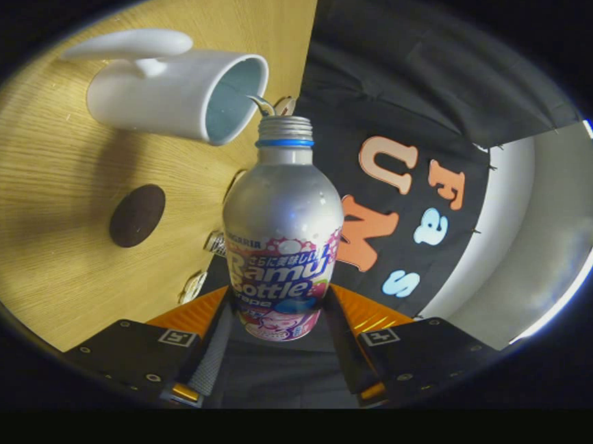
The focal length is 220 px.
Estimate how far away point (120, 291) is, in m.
0.221
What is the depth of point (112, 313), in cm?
20.7
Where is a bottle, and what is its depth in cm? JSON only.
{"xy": [281, 211], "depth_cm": 9.2}
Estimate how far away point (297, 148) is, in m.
0.099
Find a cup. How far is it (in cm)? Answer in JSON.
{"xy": [172, 89], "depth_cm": 9.0}
